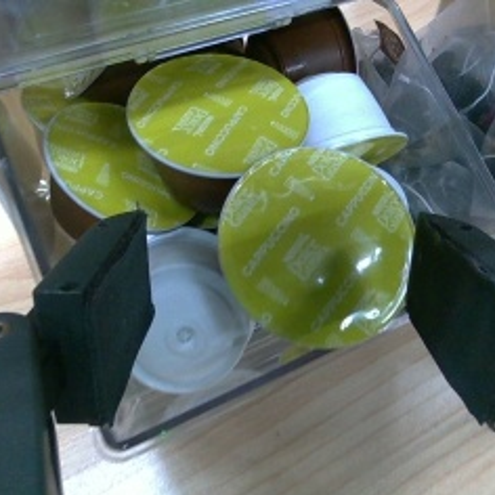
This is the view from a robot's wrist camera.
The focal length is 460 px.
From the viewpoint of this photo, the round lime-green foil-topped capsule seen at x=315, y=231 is 4.6 inches away.
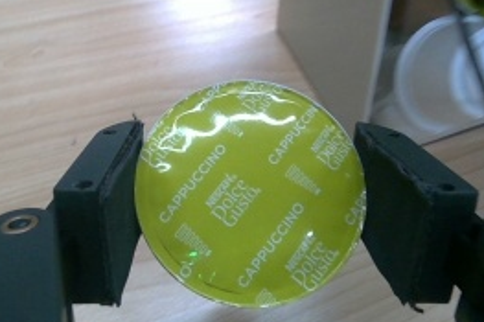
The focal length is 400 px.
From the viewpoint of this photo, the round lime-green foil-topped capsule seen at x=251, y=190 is 3.2 inches away.
